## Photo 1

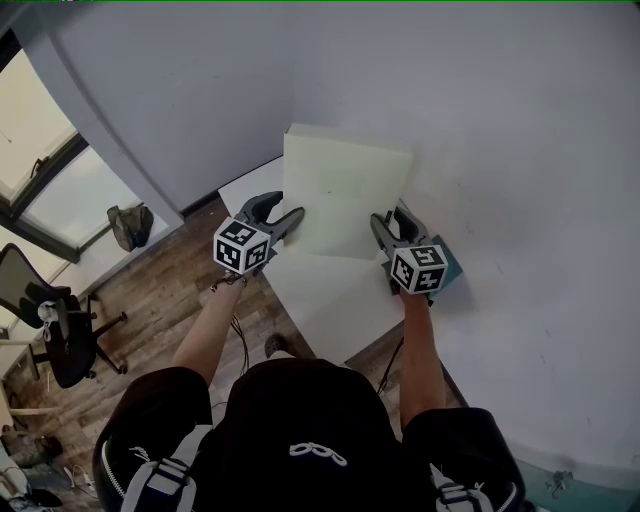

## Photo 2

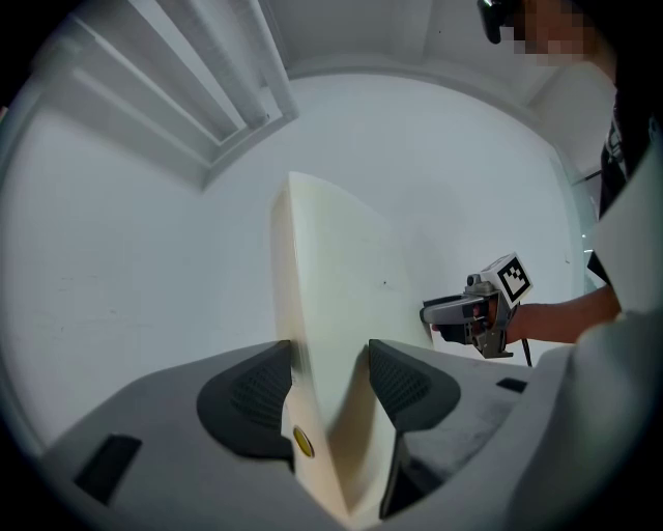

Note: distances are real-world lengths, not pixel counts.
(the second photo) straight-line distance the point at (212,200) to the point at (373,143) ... 749 mm.
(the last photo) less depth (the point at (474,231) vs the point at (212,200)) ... The point at (474,231).
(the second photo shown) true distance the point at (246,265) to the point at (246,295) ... 121 mm.
